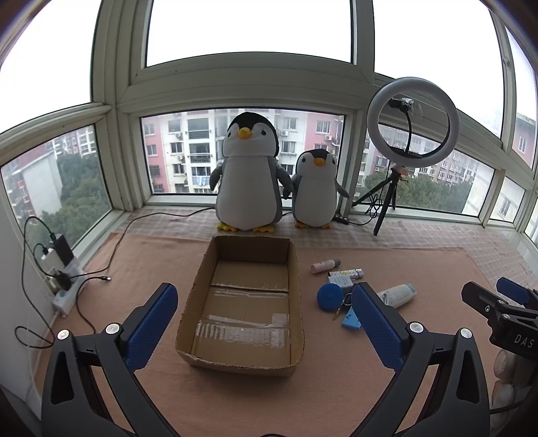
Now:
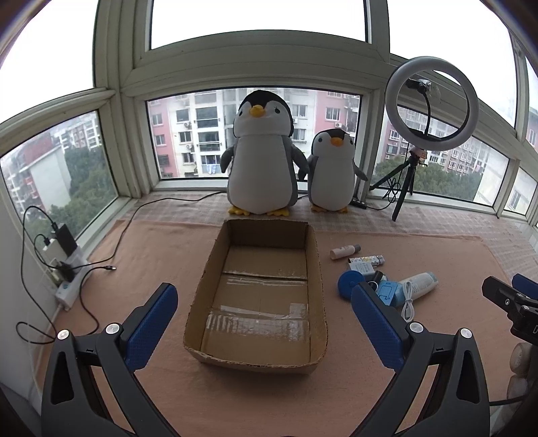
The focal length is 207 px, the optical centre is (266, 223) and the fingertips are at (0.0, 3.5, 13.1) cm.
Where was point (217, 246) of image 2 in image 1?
[205, 260]
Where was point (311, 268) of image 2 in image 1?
[292, 282]
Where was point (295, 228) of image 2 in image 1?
[278, 244]
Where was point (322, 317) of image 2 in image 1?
[299, 325]
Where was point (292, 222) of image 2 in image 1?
[275, 239]
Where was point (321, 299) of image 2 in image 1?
[299, 310]
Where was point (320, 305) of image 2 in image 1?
[298, 315]
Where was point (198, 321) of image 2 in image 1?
[188, 329]
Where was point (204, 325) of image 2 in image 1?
[193, 332]
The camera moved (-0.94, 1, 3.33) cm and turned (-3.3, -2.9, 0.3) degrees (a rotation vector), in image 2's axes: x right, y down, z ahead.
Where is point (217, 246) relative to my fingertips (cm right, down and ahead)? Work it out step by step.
In image 1: (205, 260)
Lens distortion: small
Corrected for the turn = (205, 260) rotated by (3.3, 2.9, -0.3) degrees = (217, 248)
Parallax in y = 248 − 246 = 2 px, too small to triangulate
Depth ≈ 34.6 cm
Right of the camera ≈ -8.4 cm
Down from the camera ≈ 3.9 cm
From the fingertips = (right, down, depth) − fingertips = (-8.4, 3.9, 34.6) − (0.0, 3.5, 13.1) = (-8.4, 0.4, 21.5) cm
Between the fingers? no
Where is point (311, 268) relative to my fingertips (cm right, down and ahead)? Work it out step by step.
In image 1: (292, 282)
Lens distortion: small
Corrected for the turn = (292, 282) rotated by (3.3, 2.9, -0.3) degrees = (303, 270)
Parallax in x = 303 − 311 = -8 px, too small to triangulate
Depth ≈ 33.6 cm
Right of the camera ≈ 7.6 cm
Down from the camera ≈ 7.6 cm
From the fingertips = (right, down, depth) − fingertips = (7.6, 7.6, 33.6) − (0.0, 3.5, 13.1) = (7.6, 4.1, 20.5) cm
Between the fingers? no
